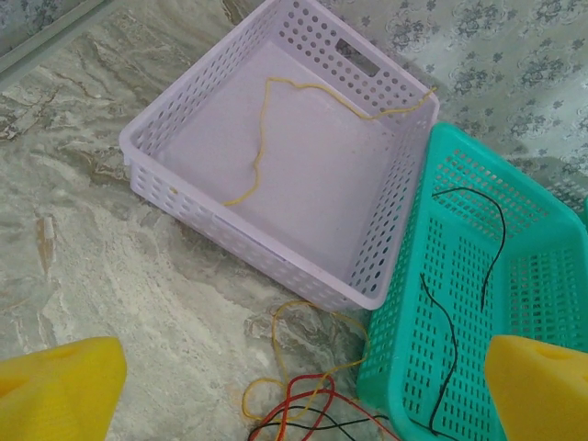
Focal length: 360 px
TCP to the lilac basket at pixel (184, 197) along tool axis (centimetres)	20
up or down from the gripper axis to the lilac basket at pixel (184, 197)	down
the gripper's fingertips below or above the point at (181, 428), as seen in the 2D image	above
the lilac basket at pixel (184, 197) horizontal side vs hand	left
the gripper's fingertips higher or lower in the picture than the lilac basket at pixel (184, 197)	lower
